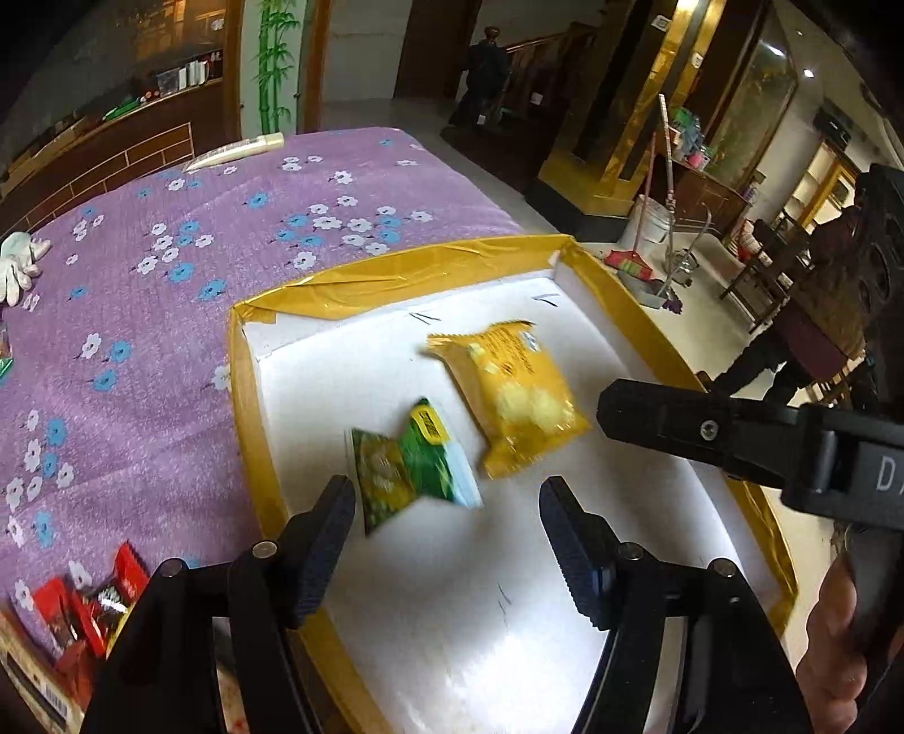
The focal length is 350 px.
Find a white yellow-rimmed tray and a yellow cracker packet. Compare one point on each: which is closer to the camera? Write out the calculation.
White yellow-rimmed tray: at (248, 406), depth ~ 13.4 cm
Yellow cracker packet: at (512, 402), depth ~ 15.8 cm
Depths: 13.4 < 15.8
Answer: white yellow-rimmed tray
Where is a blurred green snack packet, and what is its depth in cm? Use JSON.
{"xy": [409, 466], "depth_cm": 13.3}
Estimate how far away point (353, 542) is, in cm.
14.0
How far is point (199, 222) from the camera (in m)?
0.242
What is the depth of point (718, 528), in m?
0.163
